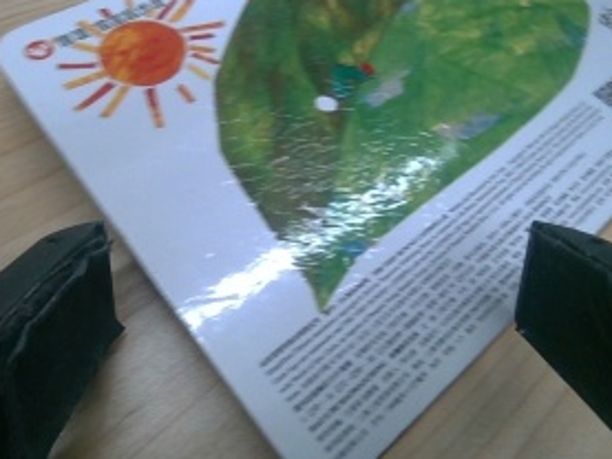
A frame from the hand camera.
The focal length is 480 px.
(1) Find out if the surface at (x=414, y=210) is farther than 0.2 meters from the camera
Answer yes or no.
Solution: no
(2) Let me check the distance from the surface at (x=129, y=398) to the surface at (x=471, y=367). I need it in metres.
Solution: 0.073 meters
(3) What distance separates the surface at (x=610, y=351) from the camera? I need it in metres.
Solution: 0.073 meters
